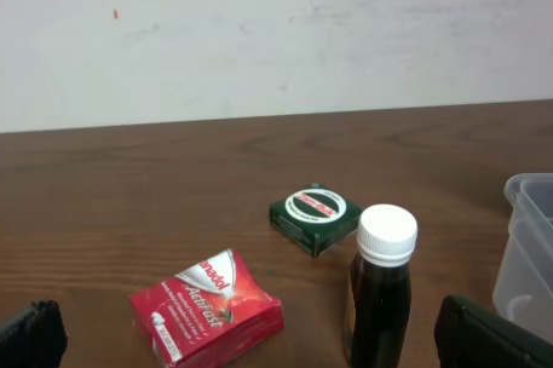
left or right: which way does the red box at [206, 312] go to reach the white ribbed cap at [386, 224]?
Answer:
right
If the gripper travels 4 cm the way it's pointing, do its fingertips stop short of the point level with the small dark bottle?
Answer:
yes
Measured from the camera, is the white ribbed cap at [386, 224] farther or closer than the green box at [314, 216]?
Answer:
closer
In the photo, compared with the red box at [206, 312], is the green box at [314, 216] down or up?
Answer:
up
The green box at [314, 216] stays where it is. Does the red box at [206, 312] need to be moved left or right to reach it?
Answer:
right
Quick check: is the hand left or right of the small dark bottle in the frame?
Answer:
left
Please state whether the white ribbed cap at [386, 224] is down or up from the small dark bottle in the image frame.
Answer:
up
